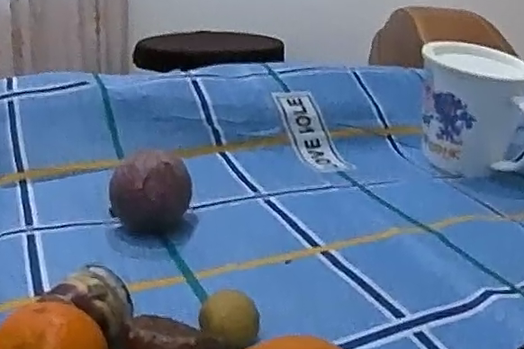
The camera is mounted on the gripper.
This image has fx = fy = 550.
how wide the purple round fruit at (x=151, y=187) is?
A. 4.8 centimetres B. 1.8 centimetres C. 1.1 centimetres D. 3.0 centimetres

A

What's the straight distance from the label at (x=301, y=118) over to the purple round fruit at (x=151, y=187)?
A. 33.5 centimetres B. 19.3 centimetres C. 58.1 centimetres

B

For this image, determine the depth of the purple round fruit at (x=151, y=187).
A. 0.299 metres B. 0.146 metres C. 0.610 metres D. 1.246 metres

A

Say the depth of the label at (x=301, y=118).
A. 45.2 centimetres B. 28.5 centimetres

A

